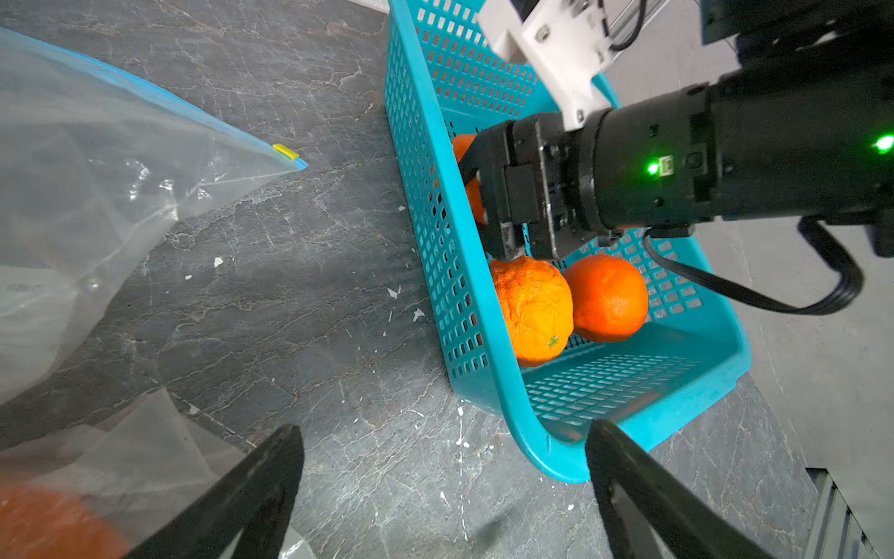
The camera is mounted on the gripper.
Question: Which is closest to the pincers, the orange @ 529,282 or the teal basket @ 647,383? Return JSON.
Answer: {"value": "orange"}

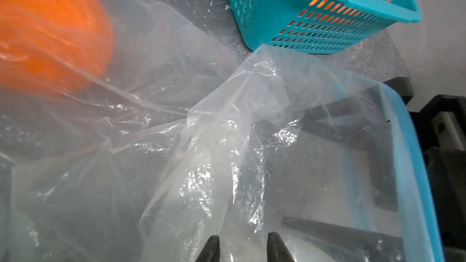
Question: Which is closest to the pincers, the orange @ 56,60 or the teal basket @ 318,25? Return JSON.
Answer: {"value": "orange"}

